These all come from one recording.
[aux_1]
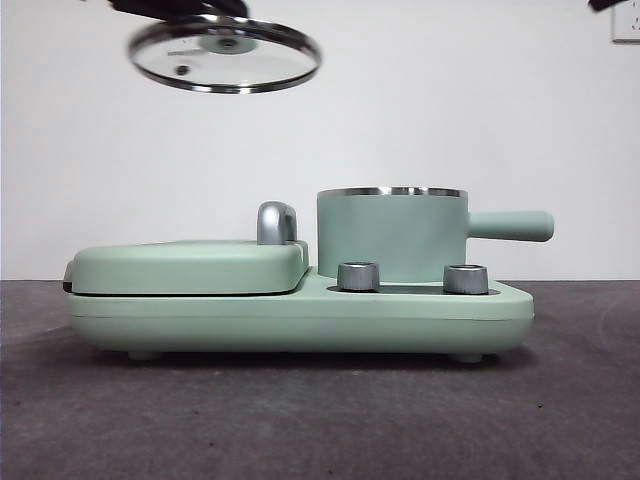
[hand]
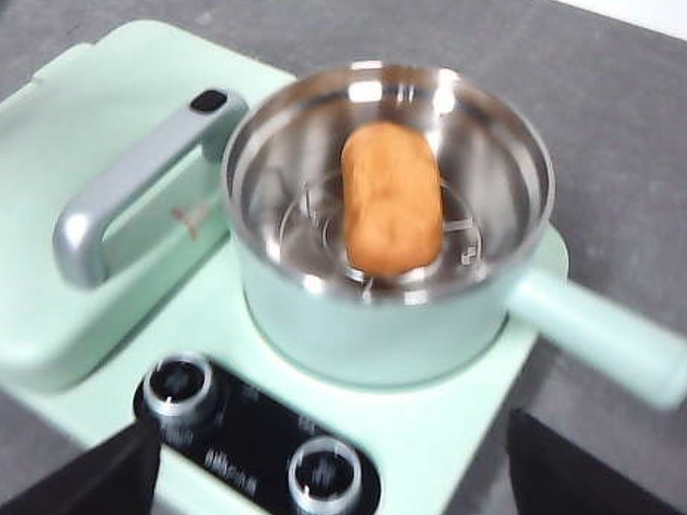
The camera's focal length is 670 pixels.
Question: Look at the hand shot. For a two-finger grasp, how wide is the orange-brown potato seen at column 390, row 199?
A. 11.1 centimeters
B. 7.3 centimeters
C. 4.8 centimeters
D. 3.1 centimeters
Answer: C

